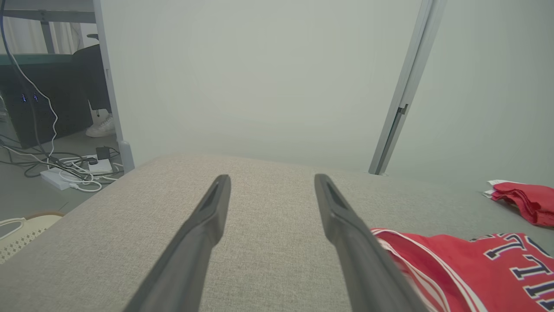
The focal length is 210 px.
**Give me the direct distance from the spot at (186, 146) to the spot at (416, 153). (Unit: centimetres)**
88.1 cm

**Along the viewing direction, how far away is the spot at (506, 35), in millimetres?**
594 mm

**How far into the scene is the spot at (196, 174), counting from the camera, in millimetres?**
413 mm

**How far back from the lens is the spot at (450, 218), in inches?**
13.7 in

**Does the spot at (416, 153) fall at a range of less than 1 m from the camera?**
Yes

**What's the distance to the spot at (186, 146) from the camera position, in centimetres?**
84.5 cm

